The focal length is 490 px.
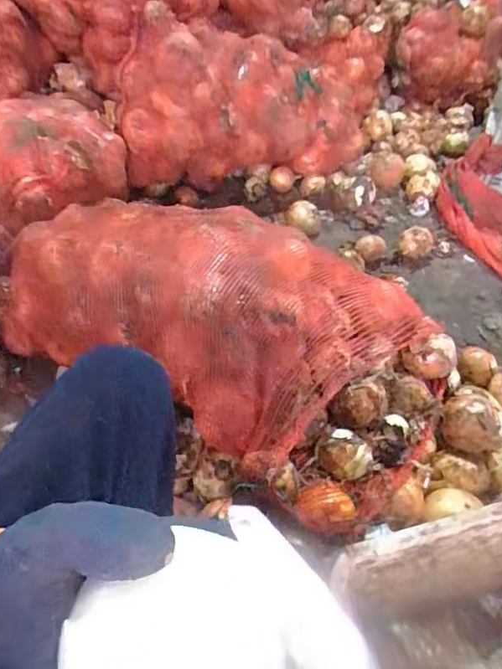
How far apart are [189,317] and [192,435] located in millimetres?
217

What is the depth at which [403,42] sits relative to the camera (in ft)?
5.265

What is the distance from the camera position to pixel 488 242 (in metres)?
1.241

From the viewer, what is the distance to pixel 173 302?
2.182 ft

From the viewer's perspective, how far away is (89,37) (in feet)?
4.442

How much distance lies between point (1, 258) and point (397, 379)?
0.809 m

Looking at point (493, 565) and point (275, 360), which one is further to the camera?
point (275, 360)

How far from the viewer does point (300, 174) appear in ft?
4.644

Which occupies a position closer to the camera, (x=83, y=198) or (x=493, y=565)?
(x=493, y=565)

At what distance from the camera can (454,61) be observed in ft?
5.835

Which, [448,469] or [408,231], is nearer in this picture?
[448,469]

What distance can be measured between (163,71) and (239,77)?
0.191 meters

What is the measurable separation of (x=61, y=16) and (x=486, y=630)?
1606 millimetres

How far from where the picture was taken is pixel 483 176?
54.26 inches

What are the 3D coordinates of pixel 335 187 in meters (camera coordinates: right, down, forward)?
(0.234, -0.404, 1.387)

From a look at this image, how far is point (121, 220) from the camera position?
0.820m

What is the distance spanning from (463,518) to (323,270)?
1.347 ft

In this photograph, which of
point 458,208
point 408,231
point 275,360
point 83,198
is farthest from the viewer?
point 458,208

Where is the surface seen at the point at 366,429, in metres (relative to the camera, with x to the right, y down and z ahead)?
(0.171, 0.143, 0.724)

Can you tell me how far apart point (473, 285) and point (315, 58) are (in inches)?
36.17

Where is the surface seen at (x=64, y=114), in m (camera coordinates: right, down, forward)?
(-0.415, -0.486, 1.097)

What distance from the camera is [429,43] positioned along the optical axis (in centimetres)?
171.3

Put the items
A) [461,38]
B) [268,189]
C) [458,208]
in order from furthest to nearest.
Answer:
[461,38], [268,189], [458,208]
